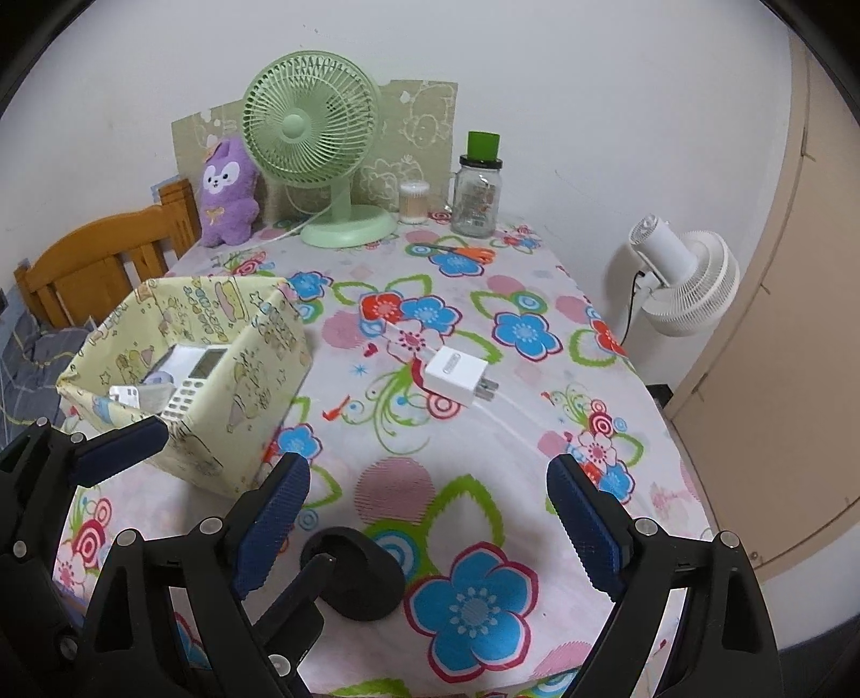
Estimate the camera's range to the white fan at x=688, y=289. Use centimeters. Depth: 53.2 cm.
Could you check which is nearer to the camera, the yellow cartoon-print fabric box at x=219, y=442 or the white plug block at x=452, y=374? The yellow cartoon-print fabric box is the nearer one.
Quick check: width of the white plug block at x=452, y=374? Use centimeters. 4.3 cm wide.
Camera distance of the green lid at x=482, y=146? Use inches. It's 17.1 in away.
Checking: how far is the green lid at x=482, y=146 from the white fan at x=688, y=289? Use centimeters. It's about 51.3 cm.
